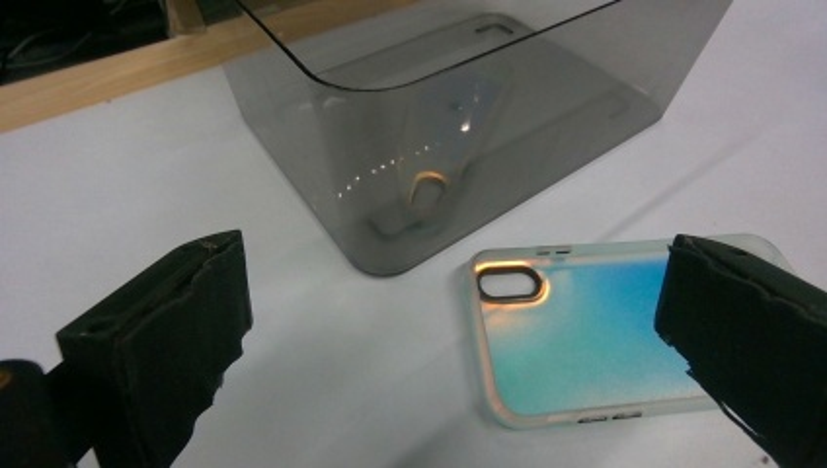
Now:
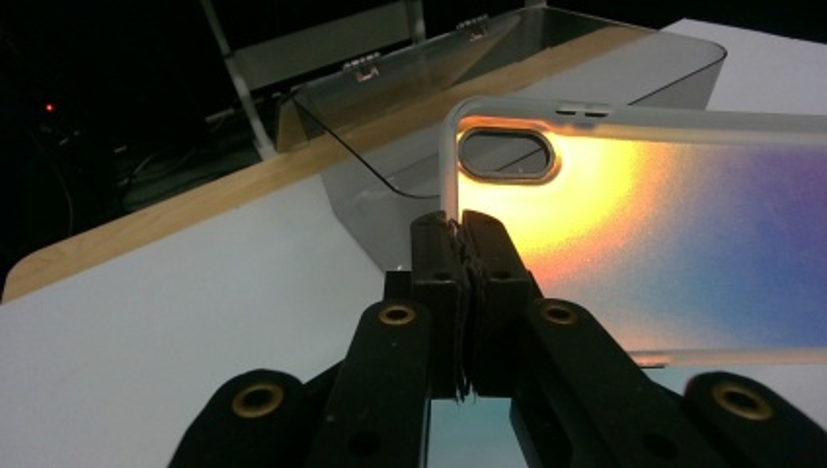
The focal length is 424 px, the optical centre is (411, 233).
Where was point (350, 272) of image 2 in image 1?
[260, 196]
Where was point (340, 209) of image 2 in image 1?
[248, 111]
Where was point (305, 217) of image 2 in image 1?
[204, 120]
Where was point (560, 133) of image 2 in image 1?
moved
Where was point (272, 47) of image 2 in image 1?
out of view
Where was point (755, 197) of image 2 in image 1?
out of view
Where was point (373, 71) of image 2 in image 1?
out of view
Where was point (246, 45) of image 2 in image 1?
out of view
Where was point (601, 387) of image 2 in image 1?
on the gripper
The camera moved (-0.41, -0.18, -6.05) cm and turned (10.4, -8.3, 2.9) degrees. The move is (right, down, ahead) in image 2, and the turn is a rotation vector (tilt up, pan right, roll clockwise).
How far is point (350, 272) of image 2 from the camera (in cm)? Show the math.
Same point in image 1: (260, 196)
Lens distortion: small
Corrected for the turn = (260, 196) rotated by (-10.4, 8.3, -2.9) degrees = (326, 279)
Shift in x = 326 − 350 = -24 px
Pixels from centre = 326 − 411 = -85 px
Depth = (focal length × move right − pixels from centre × move ahead) / shift = (424 × (-0.41) − (-85) × (-6.05)) / (-24) = (-173.84 − 514.25) / (-24) = -688.09 / (-24) = 28.7 cm
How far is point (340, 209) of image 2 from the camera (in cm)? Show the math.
Same point in image 1: (248, 111)
Lens distortion: small
Corrected for the turn = (248, 111) rotated by (-10.4, 8.3, -2.9) degrees = (316, 201)
Shift in x = 316 − 340 = -24 px
Pixels from centre = 316 − 411 = -95 px
Depth = (focal length × move right − pixels from centre × move ahead) / shift = (424 × (-0.41) − (-95) × (-6.05)) / (-24) = (-173.84 − 574.75) / (-24) = -748.59 / (-24) = 31.2 cm
